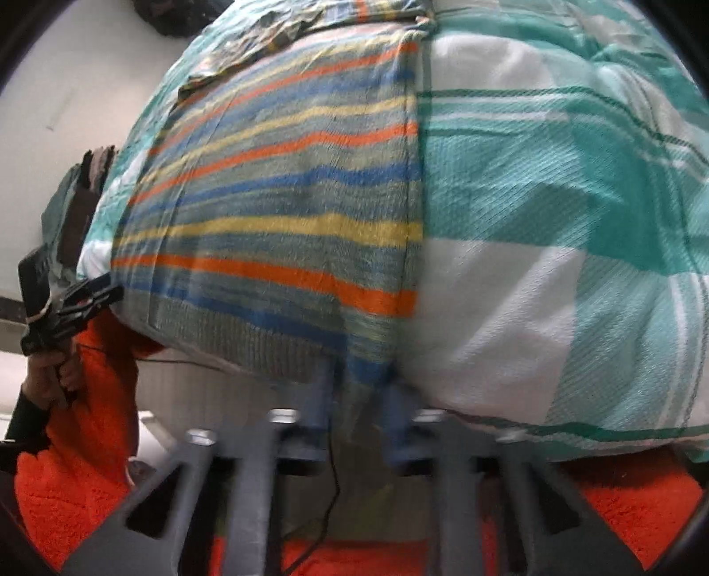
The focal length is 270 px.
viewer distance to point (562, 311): 7 centimeters.
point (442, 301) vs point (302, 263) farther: Point (302, 263).
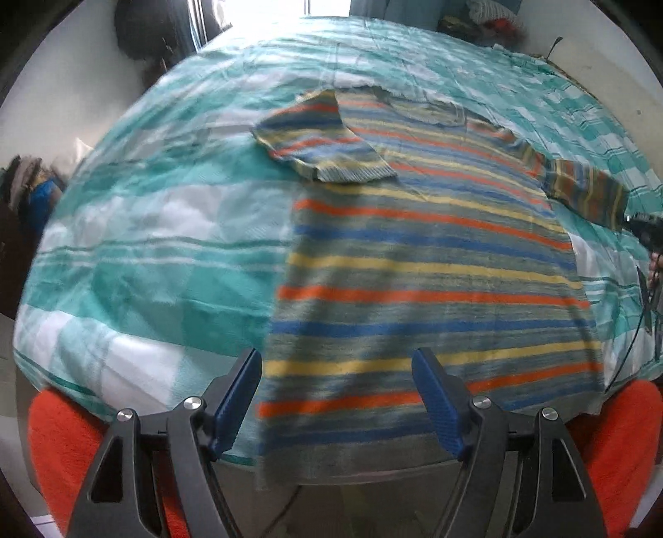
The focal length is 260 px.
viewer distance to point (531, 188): 30 centimeters.
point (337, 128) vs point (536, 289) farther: Point (337, 128).
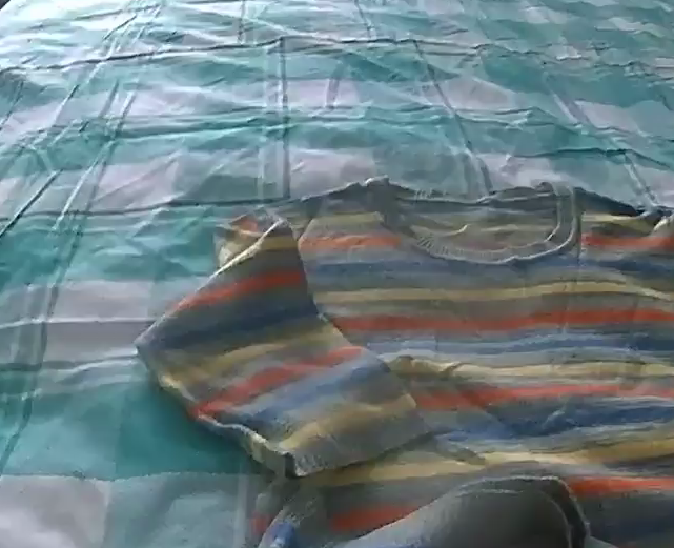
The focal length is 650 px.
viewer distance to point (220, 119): 68 centimeters.
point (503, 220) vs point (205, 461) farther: Point (503, 220).
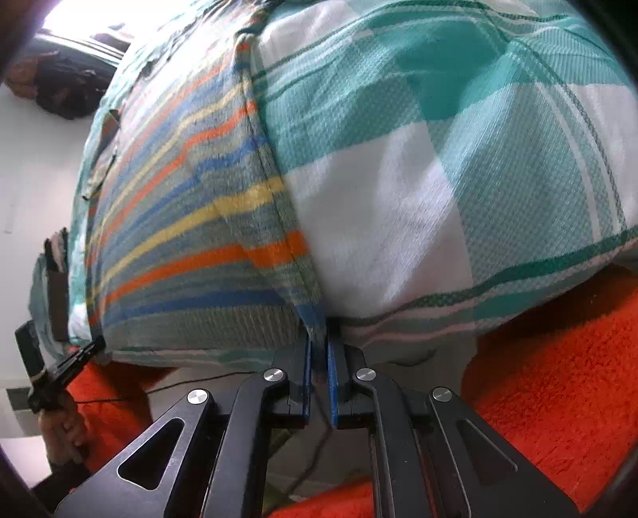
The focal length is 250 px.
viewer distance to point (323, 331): 10 centimeters.
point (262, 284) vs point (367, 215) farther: Point (262, 284).
